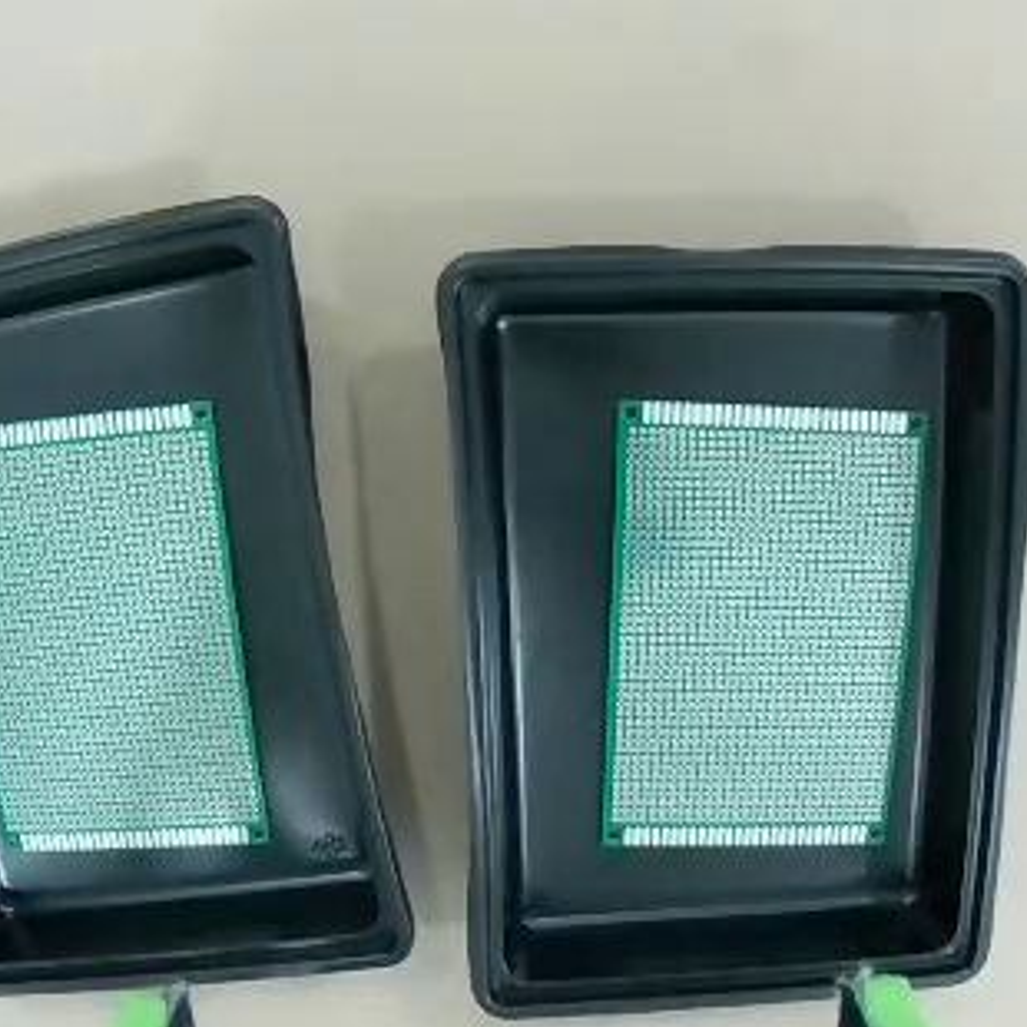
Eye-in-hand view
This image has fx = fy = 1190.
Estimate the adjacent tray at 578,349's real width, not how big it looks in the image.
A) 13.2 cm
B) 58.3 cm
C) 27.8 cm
A)
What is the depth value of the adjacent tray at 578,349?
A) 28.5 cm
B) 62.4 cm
A)
